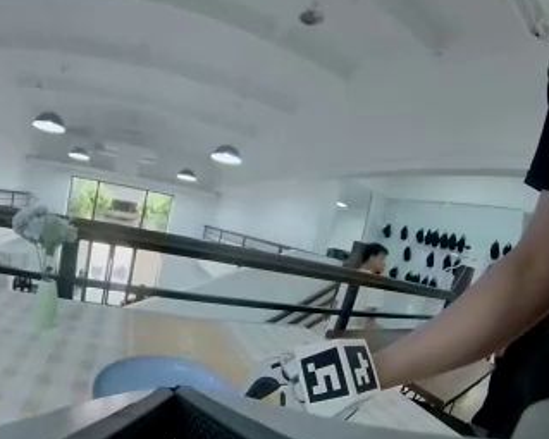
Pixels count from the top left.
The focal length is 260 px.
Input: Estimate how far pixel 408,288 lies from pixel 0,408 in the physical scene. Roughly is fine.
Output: 204 centimetres
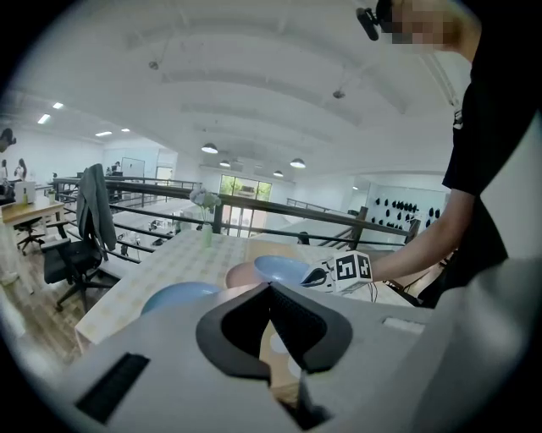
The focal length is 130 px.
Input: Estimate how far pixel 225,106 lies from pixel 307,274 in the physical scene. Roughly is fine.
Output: 418 centimetres
